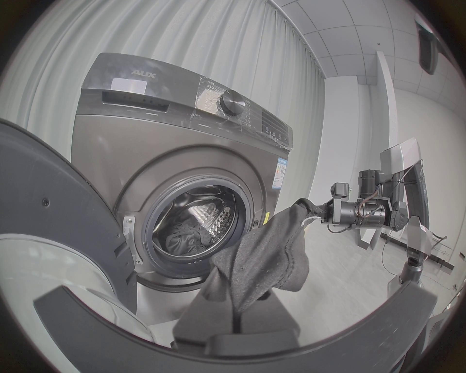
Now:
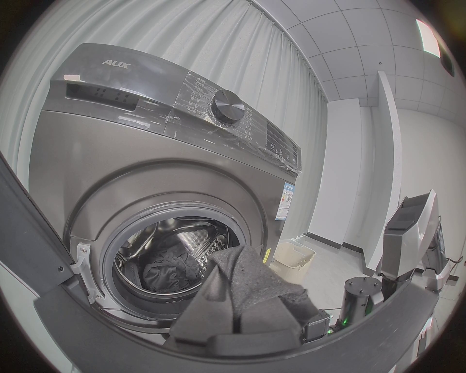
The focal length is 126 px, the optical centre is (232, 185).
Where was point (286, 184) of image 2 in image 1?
[280, 159]
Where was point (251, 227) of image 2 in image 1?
[253, 193]
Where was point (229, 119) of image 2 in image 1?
[234, 113]
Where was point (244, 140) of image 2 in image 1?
[245, 127]
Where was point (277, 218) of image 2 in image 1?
[273, 186]
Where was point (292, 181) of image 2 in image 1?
[285, 156]
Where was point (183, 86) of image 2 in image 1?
[198, 90]
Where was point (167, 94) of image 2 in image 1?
[189, 98]
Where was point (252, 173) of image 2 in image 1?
[252, 151]
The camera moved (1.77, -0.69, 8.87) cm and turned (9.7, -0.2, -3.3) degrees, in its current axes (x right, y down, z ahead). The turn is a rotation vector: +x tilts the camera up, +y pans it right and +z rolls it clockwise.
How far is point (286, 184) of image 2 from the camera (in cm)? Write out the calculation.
In image 1: (280, 159)
Lens distortion: small
Corrected for the turn = (280, 159) rotated by (-9.7, 0.2, 3.3) degrees = (280, 183)
Shift in x = 280 - 286 = -6 px, too small to triangulate
Depth ≈ 34.4 cm
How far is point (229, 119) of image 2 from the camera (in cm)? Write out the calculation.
In image 1: (234, 113)
Lens distortion: too large to triangulate
Depth ≈ 18.7 cm
